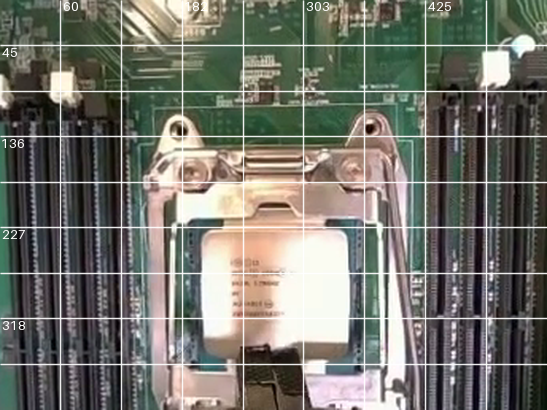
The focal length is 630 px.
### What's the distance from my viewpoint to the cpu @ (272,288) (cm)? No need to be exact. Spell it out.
Eighteen centimetres.

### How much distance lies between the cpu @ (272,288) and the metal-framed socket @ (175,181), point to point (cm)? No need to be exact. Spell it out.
Four centimetres.

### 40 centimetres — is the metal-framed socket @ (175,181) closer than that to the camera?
Yes.

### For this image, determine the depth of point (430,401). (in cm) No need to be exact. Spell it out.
Nineteen centimetres.

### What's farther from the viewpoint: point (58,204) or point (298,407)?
Point (58,204).

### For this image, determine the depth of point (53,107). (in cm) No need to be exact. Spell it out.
Seventeen centimetres.

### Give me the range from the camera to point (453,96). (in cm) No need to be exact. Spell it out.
Seventeen centimetres.

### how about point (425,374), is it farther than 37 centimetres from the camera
No.

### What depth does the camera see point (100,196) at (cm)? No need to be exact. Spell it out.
Nineteen centimetres.

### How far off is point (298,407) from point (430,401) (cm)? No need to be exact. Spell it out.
Eight centimetres.

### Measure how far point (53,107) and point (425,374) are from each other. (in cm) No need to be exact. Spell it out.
Thirteen centimetres.

